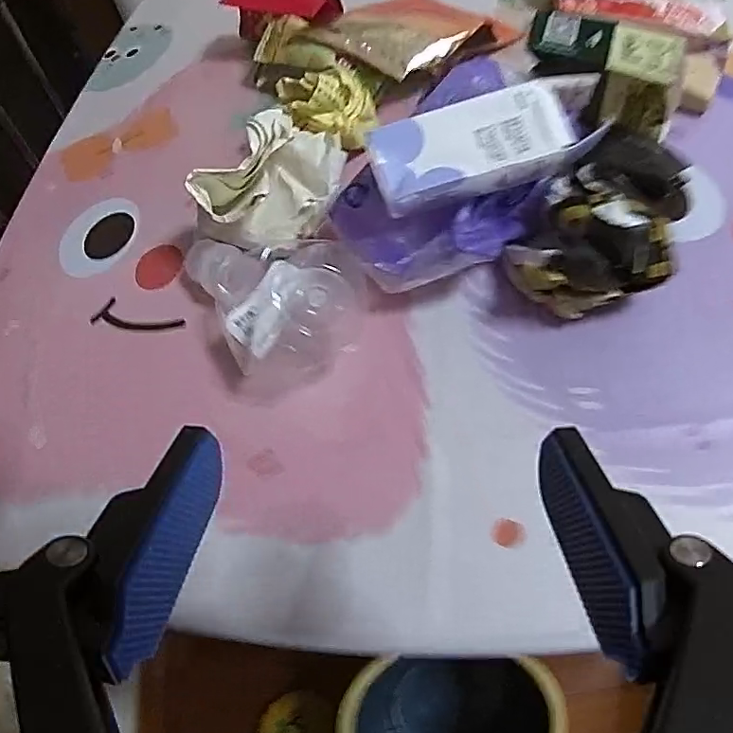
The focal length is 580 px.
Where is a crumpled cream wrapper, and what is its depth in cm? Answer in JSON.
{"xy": [271, 181], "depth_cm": 32.1}
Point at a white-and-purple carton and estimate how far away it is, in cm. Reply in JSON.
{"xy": [479, 143], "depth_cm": 26.2}
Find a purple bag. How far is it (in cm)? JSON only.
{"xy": [427, 242], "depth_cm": 28.6}
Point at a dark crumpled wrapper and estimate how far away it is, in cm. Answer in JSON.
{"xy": [607, 238], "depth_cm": 26.2}
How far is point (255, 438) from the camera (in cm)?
28.5
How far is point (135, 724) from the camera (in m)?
0.626
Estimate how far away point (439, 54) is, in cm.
39.8
